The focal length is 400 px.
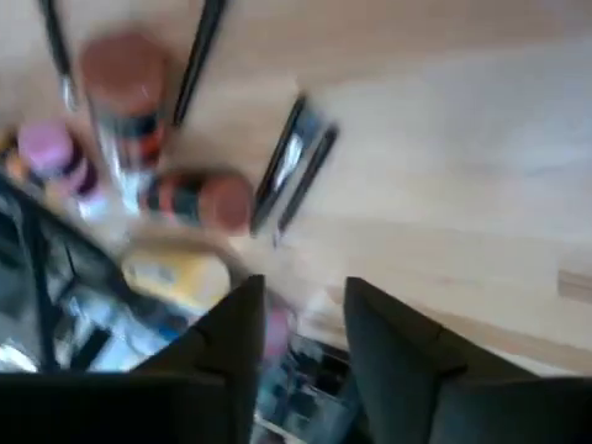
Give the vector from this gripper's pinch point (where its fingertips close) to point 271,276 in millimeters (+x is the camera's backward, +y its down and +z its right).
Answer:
(-252, 31, -25)

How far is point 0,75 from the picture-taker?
0.842ft

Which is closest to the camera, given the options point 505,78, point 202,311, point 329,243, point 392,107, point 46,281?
point 505,78

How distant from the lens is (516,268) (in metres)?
0.185

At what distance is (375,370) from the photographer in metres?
0.083

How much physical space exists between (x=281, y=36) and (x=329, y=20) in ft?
0.064

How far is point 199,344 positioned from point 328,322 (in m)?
0.349

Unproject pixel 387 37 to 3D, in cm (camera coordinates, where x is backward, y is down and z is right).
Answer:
(-11.7, -5.3, 2.6)

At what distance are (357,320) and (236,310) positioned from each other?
0.029 meters

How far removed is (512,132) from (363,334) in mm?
82

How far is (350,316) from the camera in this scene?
0.097m

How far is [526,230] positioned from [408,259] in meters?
0.069

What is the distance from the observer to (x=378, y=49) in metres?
0.122

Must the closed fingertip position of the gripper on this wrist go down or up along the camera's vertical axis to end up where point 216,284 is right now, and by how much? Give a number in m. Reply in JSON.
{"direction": "down", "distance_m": 0.038}

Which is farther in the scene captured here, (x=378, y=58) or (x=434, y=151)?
(x=434, y=151)

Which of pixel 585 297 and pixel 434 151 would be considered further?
pixel 585 297

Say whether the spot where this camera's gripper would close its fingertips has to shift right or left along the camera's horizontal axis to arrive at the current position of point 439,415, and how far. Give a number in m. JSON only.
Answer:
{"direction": "right", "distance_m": 0.018}

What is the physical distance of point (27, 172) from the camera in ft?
1.099

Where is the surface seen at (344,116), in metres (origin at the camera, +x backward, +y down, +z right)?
(-0.151, -0.039, 0.018)

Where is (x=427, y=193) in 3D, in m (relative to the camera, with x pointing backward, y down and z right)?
(-0.168, -0.012, 0.053)

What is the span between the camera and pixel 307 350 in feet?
1.631

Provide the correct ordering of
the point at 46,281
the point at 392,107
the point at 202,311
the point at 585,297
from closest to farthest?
1. the point at 392,107
2. the point at 585,297
3. the point at 202,311
4. the point at 46,281

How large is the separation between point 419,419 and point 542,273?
14.4 centimetres

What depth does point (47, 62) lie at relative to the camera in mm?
213

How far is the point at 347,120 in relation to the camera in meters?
0.152

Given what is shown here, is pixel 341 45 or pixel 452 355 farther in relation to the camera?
pixel 341 45

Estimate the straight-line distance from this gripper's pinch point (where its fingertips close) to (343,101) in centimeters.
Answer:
7.3
